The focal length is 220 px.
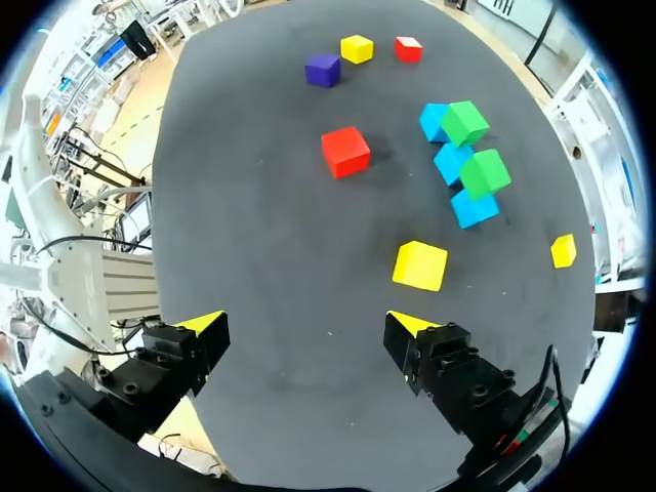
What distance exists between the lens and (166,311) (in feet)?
0.60

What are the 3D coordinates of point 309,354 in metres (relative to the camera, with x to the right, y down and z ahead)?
(-0.004, 0.097, 0.163)

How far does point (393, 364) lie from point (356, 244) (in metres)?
0.11

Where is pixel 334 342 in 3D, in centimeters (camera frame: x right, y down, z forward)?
(1.7, 8.5, 16.2)

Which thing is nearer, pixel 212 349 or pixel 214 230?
pixel 212 349

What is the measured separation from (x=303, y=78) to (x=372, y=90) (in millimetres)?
84

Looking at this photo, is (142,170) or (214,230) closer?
(214,230)

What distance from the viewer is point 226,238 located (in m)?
0.19

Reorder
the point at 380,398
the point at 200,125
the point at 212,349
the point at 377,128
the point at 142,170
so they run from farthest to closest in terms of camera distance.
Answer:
the point at 142,170
the point at 200,125
the point at 377,128
the point at 380,398
the point at 212,349

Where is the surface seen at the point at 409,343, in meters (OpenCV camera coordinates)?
(0.038, 0.042, 0.073)

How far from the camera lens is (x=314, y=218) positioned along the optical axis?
0.592 ft

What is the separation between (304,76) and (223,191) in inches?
6.75

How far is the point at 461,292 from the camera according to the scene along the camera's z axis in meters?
0.16

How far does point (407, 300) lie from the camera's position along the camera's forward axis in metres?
0.16

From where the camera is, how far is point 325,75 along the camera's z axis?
0.607 feet

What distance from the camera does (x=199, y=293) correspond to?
0.593ft

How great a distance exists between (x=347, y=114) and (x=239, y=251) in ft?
0.56

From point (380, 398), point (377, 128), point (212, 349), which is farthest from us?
point (377, 128)

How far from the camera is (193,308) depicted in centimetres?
17.9

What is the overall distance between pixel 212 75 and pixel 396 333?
381mm

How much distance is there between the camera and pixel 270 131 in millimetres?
200

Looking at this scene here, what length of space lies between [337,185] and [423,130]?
114 millimetres

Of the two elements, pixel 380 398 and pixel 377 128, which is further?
pixel 377 128
